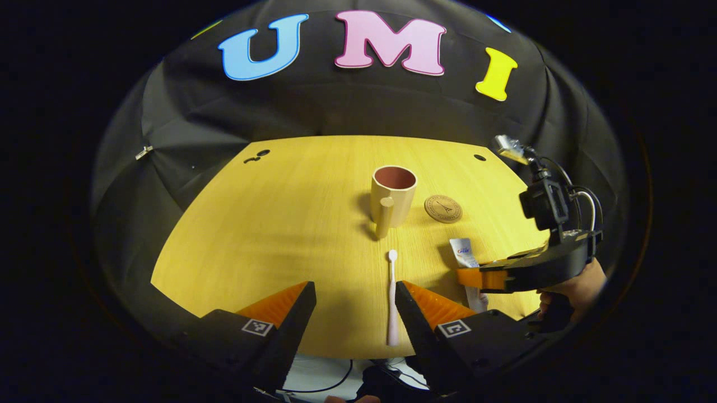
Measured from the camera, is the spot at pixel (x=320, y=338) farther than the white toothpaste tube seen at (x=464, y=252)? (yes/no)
no
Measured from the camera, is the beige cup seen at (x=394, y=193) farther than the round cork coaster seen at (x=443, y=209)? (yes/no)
no
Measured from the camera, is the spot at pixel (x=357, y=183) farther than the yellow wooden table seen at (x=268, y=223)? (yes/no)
yes
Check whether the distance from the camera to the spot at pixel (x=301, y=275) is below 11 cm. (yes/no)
no
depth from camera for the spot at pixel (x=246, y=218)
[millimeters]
around 347 mm
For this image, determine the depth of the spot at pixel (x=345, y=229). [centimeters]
around 33.4 cm
